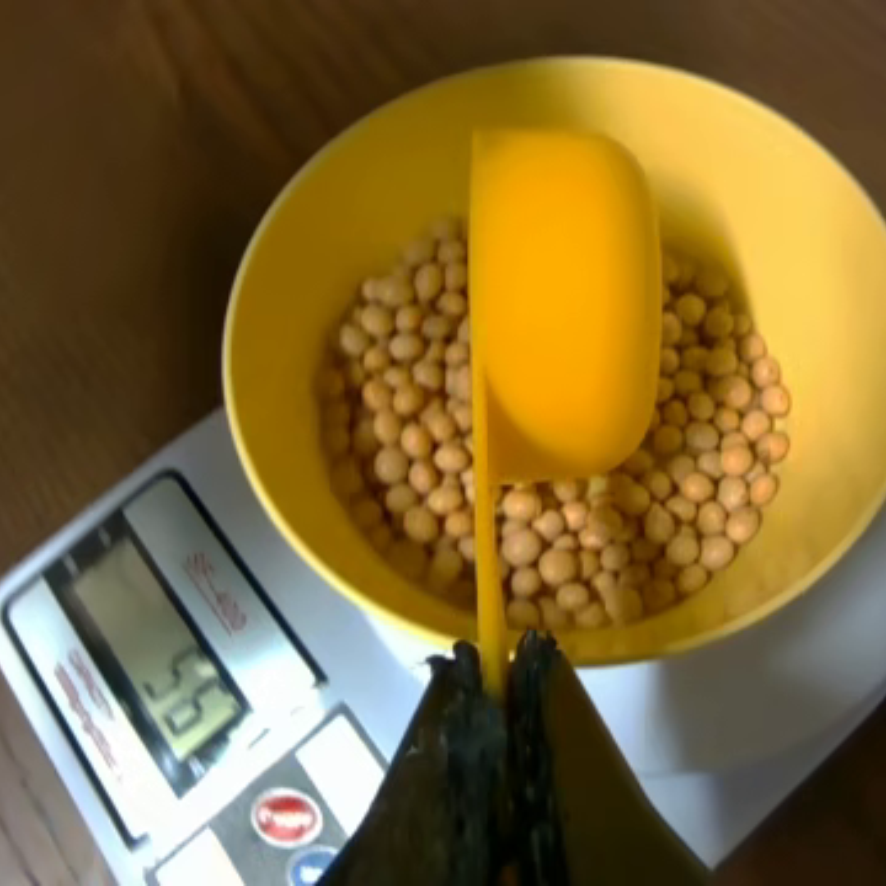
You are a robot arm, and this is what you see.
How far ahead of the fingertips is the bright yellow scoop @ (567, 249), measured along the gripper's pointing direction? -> Roughly 51 millimeters ahead of the tips.
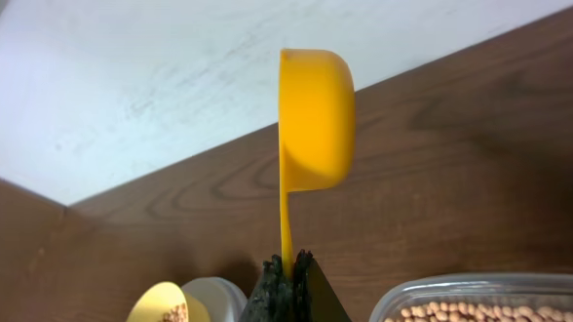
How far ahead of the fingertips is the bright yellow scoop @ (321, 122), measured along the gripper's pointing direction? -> Roughly 39 millimeters ahead of the tips.
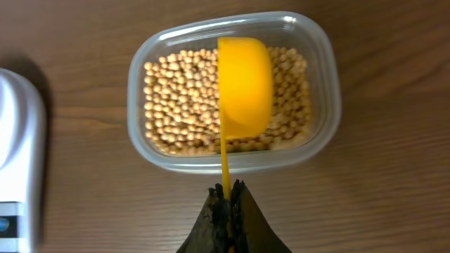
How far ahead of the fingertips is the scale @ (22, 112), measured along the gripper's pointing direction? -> Roughly 163 millimeters ahead of the tips.
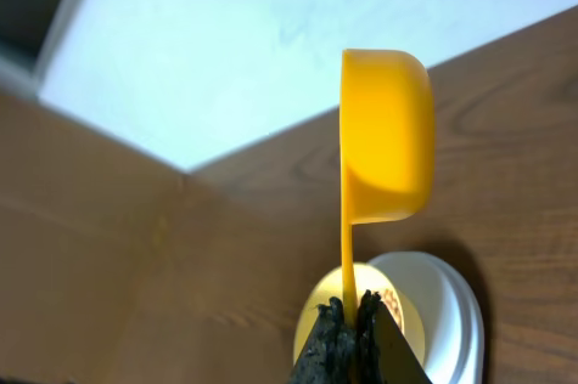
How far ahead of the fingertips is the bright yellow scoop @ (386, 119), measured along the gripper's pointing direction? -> Roughly 41 millimeters ahead of the tips.
